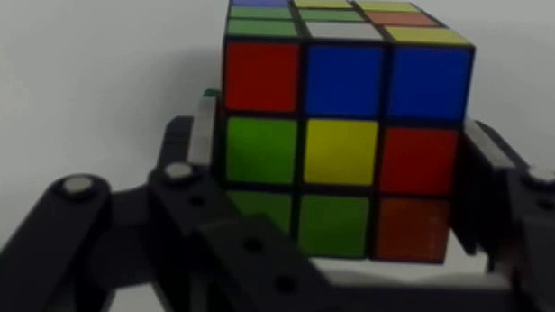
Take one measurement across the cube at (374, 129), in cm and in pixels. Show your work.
True size ~ 5.7 cm
Edges: (219, 118), (459, 135)
Size in pixels = sqrt((459 - 219)**2 + (135 - 118)**2) = 241 px
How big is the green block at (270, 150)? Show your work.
True size ~ 1.7 cm
Edges: (226, 148), (295, 152)
Size in pixels = sqrt((295 - 226)**2 + (152 - 148)**2) = 69 px
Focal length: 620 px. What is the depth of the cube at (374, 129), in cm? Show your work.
Depth = focal length * true size / size in pixels = 620 * 5.7 / 241 = 14.7 cm
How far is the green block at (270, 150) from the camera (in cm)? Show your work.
Depth = focal length * true size / size in pixels = 620 * 1.7 / 69 = 15.3 cm
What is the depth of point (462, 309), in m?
0.09
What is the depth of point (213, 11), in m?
0.24
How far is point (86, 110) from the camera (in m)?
0.26
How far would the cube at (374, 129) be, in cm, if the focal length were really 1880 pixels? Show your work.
Depth = focal length * true size / size in pixels = 1880 * 5.7 / 241 = 44.5 cm
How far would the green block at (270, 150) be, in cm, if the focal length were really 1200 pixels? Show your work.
Depth = focal length * true size / size in pixels = 1200 * 1.7 / 69 = 29.6 cm
